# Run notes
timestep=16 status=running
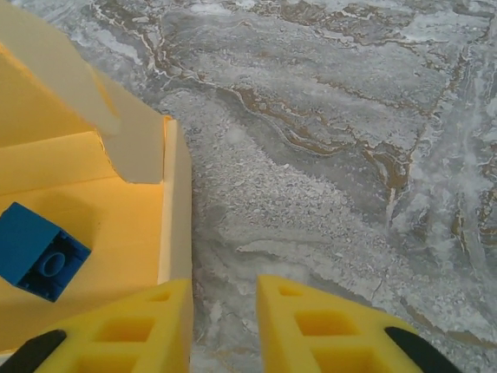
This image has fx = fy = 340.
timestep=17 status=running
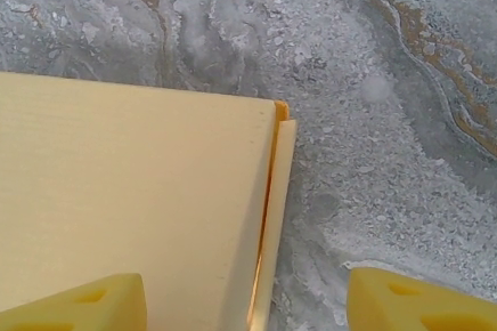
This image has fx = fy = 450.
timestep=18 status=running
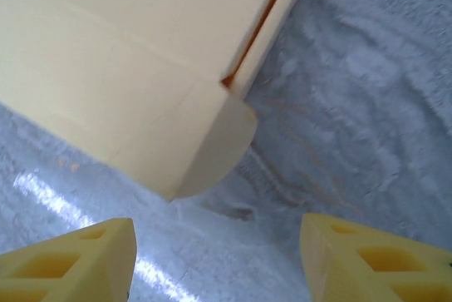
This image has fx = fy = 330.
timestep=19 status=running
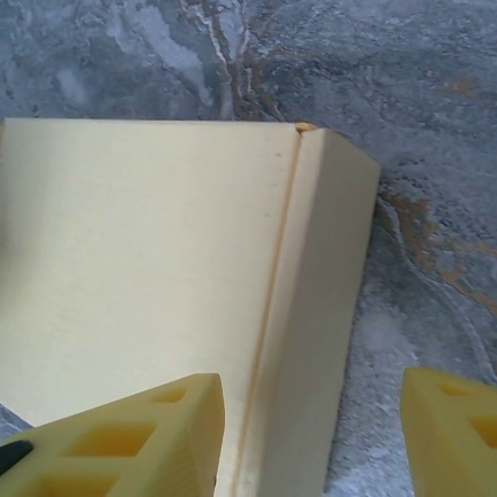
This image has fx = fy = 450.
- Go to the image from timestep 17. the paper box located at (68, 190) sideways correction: left by 0.051 metres
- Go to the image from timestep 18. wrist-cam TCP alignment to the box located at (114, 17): left by 0.034 metres / up by 0.053 metres
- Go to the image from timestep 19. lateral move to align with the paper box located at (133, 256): left by 0.050 metres
